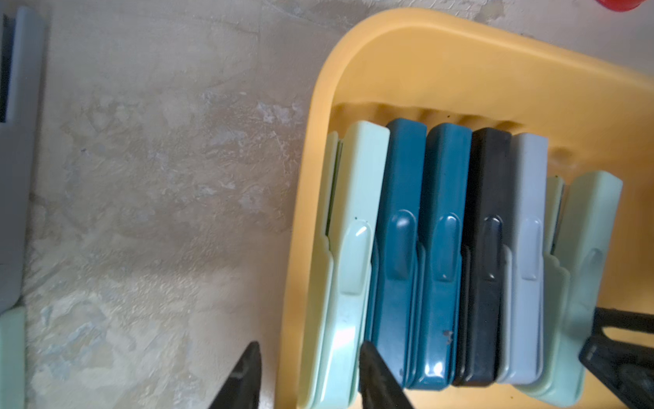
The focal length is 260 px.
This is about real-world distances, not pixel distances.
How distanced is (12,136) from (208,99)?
91mm

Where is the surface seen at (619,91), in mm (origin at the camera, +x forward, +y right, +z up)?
(139, 148, 54)

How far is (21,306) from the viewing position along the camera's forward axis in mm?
123

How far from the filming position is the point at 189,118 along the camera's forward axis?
15.0 cm

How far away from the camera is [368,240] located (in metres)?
0.133

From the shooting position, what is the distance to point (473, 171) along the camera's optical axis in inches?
6.16

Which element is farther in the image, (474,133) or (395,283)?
(474,133)

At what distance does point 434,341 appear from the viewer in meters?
0.141

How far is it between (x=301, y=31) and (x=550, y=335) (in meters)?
0.231

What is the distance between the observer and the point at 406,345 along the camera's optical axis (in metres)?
0.139

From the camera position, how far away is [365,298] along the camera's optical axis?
5.27 inches

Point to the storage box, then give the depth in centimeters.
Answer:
[456, 37], 11.1 centimeters

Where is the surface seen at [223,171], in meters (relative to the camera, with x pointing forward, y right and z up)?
(0.153, -0.062, 0.018)

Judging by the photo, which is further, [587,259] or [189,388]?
[587,259]

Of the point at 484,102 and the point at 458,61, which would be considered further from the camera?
the point at 484,102

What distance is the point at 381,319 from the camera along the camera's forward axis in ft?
0.440

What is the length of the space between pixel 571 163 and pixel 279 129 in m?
0.220

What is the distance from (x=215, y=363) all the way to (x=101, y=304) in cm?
6.8
